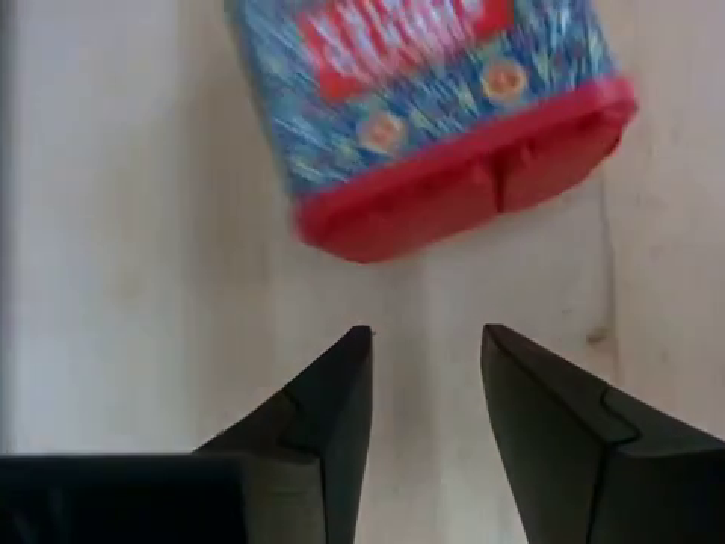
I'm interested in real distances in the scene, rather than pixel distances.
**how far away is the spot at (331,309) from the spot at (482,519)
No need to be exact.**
Approx. 3 inches

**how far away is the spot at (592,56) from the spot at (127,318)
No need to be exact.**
Approx. 6 inches

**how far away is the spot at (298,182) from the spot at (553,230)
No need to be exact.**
Approx. 3 inches

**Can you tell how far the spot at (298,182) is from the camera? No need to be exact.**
Approx. 4 inches

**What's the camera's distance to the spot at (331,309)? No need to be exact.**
Approx. 6 inches

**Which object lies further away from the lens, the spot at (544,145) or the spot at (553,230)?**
The spot at (553,230)

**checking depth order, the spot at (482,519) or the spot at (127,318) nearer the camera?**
The spot at (482,519)

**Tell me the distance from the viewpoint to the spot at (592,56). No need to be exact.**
Approx. 3 inches

